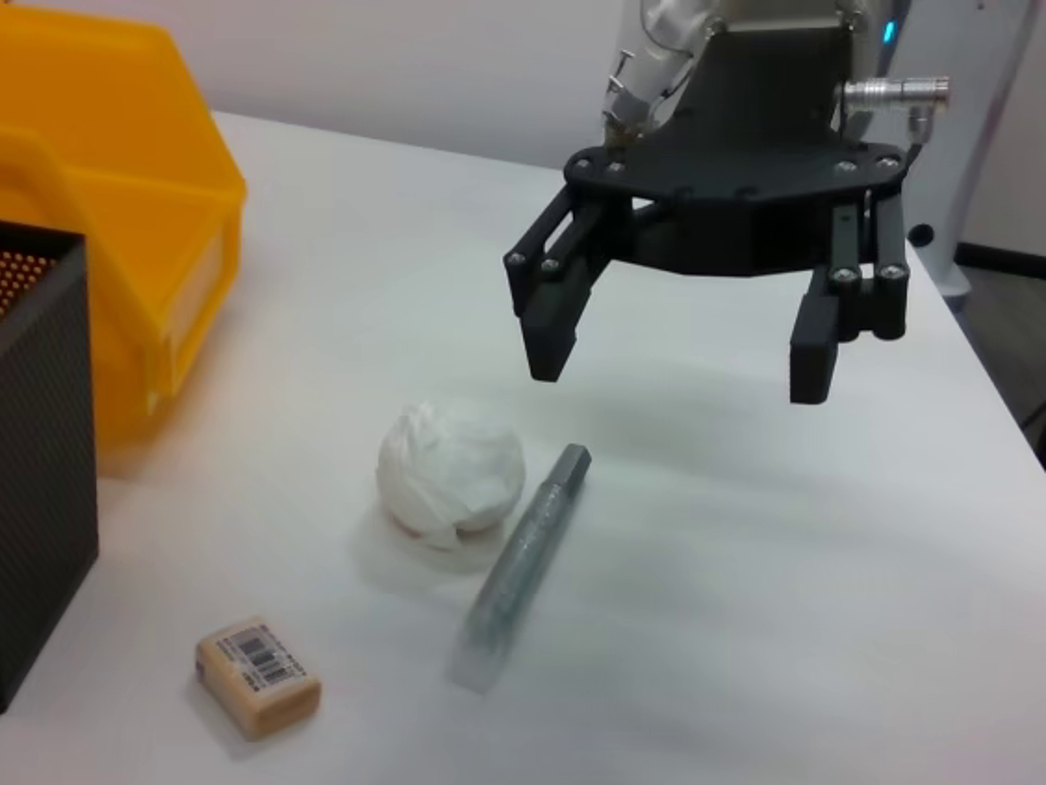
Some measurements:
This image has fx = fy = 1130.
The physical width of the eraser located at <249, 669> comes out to 2.3cm.
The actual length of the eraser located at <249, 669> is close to 3.4cm.
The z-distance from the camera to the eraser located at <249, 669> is 31.1cm.
